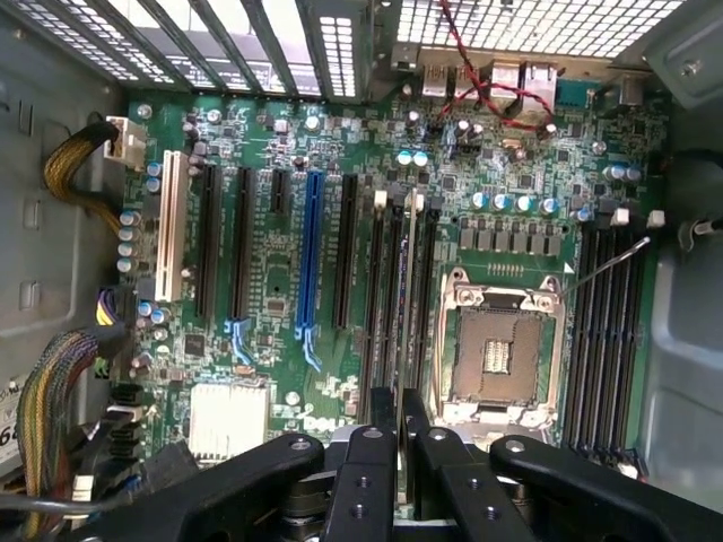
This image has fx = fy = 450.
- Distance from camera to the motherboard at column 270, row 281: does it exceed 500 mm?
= no
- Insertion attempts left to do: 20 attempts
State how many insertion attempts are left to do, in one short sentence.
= There are 20 attempts left to do.
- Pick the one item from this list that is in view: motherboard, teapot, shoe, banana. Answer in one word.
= Motherboard
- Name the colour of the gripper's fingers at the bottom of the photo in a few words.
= Mostly black
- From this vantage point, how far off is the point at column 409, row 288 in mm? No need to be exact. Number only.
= 258
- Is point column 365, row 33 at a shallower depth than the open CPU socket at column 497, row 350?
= yes
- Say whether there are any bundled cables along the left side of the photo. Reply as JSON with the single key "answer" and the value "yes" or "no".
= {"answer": "yes"}
